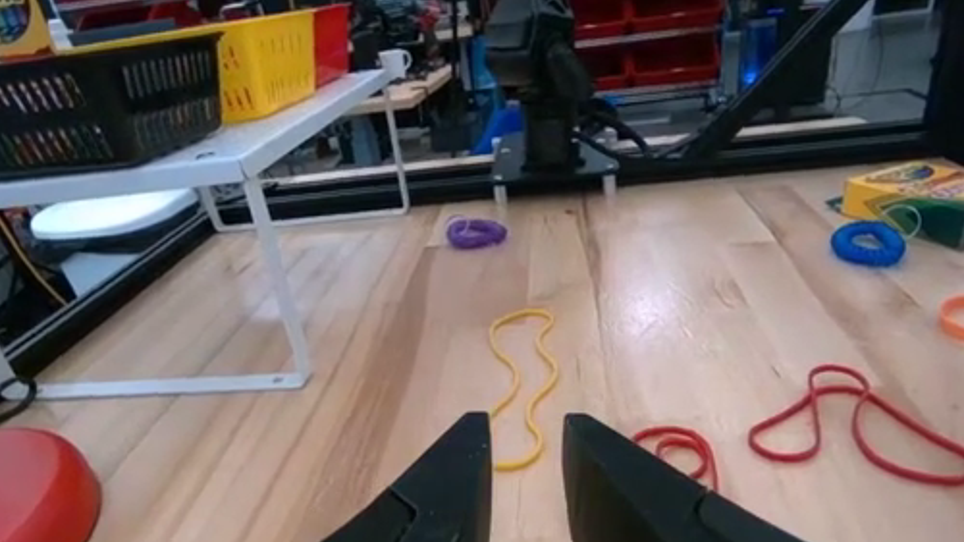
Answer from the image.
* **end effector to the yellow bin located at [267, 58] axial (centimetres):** 33.3
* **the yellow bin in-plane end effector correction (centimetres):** 14.1 to the left, 8.7 up
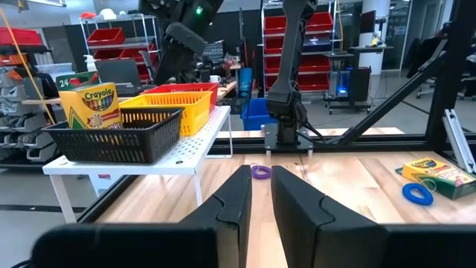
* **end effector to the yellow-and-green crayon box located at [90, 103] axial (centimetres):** 21.9
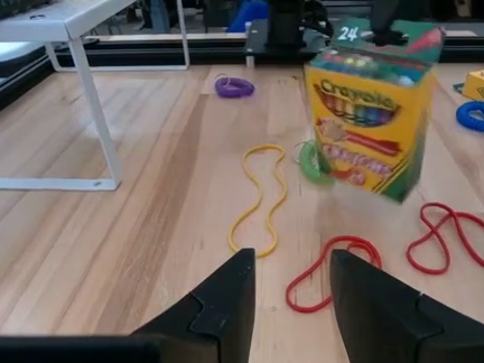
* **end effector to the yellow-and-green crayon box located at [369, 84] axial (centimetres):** 12.5
